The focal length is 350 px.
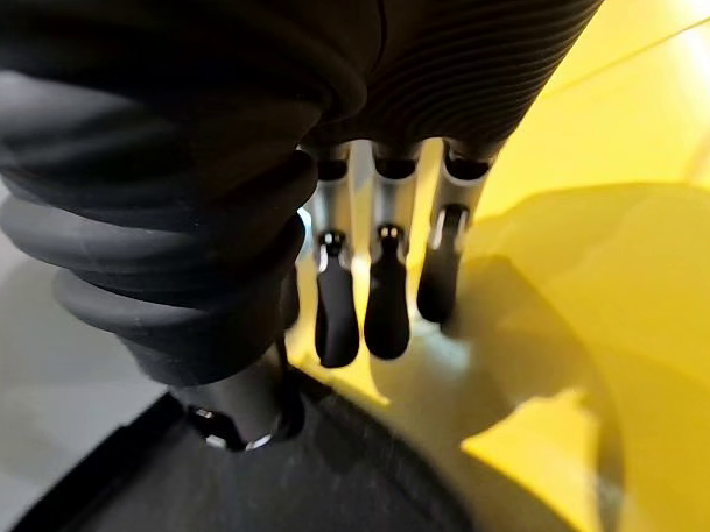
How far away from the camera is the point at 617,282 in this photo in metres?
0.125

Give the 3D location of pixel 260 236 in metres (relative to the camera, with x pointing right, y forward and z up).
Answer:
(-0.018, 0.066, 0.005)

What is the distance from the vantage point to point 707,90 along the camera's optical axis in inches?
5.40

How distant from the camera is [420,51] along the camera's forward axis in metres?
0.069

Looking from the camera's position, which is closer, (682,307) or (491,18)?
(491,18)

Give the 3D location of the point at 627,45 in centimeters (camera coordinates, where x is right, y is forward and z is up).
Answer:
(12.4, 16.7, 10.0)

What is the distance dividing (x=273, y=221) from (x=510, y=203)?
0.135 m

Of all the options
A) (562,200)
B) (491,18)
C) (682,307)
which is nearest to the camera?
(491,18)

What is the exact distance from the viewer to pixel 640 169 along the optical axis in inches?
5.50

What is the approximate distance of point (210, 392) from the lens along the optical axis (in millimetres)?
87

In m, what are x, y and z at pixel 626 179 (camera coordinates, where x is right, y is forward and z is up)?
(0.105, 0.141, 0.033)

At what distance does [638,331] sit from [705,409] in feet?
0.087

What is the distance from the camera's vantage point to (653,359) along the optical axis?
0.376 feet

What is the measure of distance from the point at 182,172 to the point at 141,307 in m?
0.032

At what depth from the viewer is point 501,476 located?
4.86 inches

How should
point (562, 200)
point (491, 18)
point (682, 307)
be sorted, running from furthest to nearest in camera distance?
point (562, 200), point (682, 307), point (491, 18)

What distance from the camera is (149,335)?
6.9 centimetres

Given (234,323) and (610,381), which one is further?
(610,381)

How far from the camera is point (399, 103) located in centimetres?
8.5

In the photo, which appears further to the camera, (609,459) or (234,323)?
(609,459)

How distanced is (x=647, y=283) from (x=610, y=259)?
0.58 inches

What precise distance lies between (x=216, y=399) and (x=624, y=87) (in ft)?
0.663

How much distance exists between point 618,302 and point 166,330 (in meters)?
0.137
